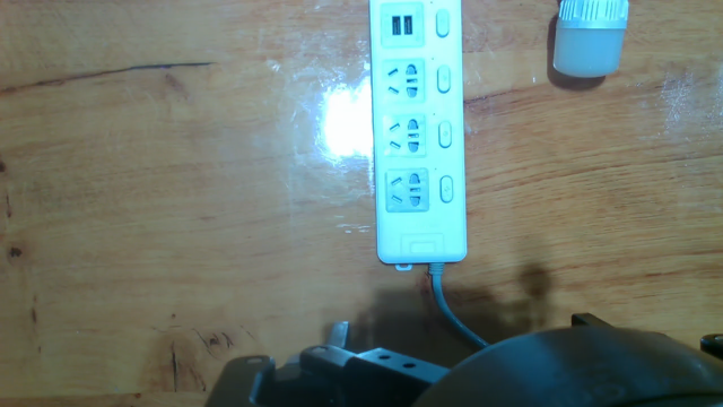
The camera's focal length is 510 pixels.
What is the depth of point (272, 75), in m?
0.42
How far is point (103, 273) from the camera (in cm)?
42.7
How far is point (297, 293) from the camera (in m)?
0.43
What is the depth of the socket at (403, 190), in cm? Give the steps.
Actual size ≈ 3.2 cm
Opposite edges: (386, 190), (428, 190)
Apparent size = 428 − 386 = 42 px
Distance from the camera = focal length × actual size / apparent size = 510 × 3.2 / 42 = 38.9 cm
